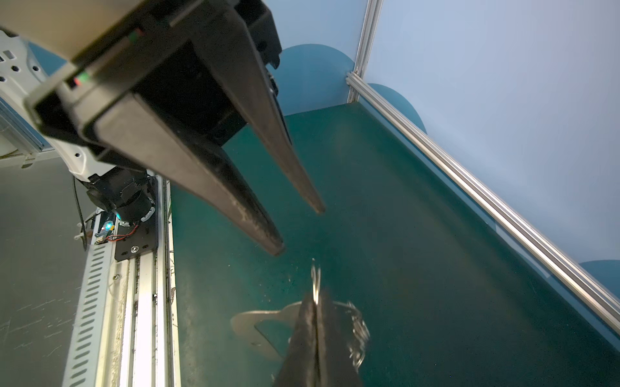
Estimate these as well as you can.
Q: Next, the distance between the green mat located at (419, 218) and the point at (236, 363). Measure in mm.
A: 480 millimeters
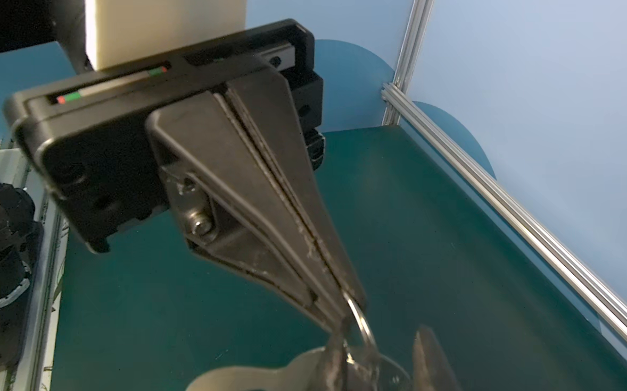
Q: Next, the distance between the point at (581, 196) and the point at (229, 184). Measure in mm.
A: 645 millimeters
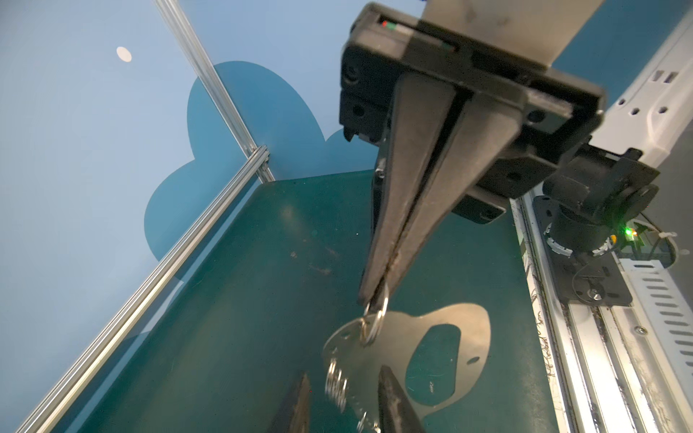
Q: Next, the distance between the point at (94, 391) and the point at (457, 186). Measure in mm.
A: 650 millimeters
